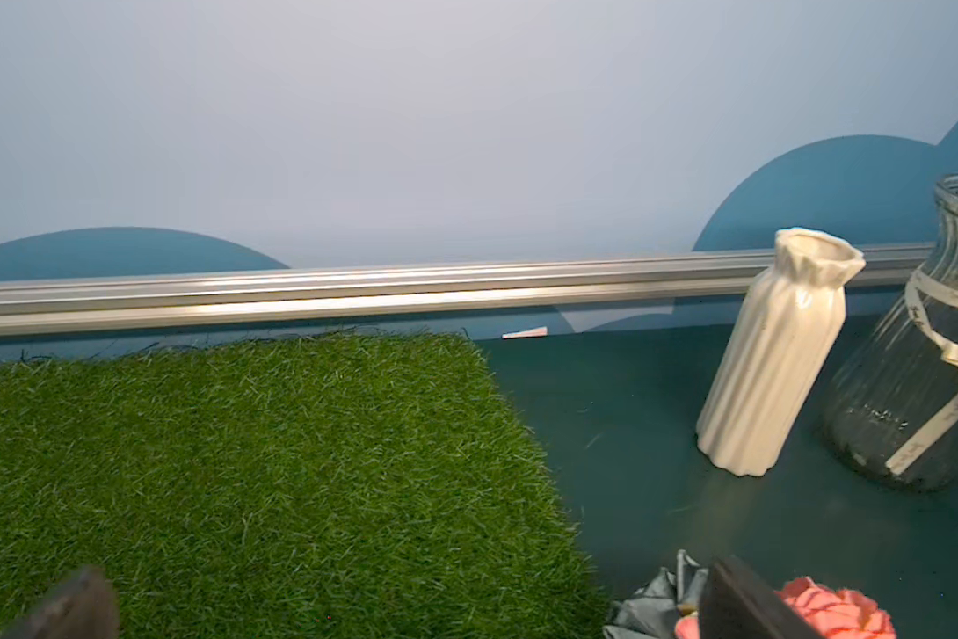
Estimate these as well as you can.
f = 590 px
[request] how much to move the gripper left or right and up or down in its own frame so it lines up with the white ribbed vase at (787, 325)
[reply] 25.4 centimetres right, 13.7 centimetres down
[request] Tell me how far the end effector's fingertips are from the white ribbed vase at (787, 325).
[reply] ~39.0 centimetres
